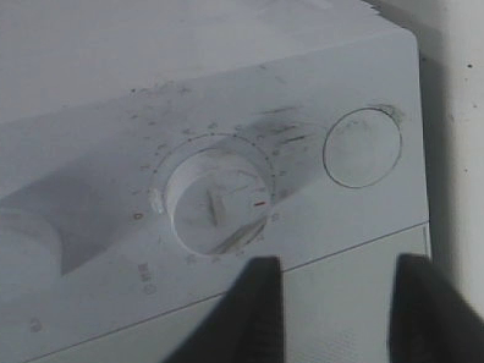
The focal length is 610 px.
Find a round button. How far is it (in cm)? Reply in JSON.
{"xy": [362, 150], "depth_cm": 25.2}
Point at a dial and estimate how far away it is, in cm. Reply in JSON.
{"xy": [218, 196], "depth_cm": 21.7}
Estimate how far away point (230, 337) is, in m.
0.09
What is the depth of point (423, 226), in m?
0.28
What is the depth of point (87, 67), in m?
0.24
